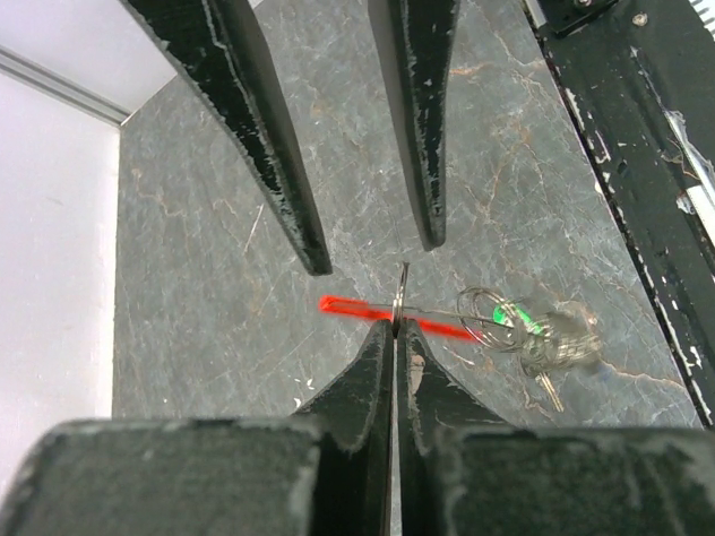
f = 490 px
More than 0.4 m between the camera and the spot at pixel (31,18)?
Yes.
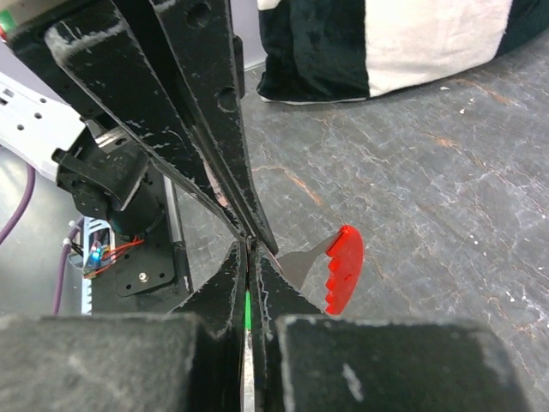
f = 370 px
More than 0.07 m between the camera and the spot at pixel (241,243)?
Yes.
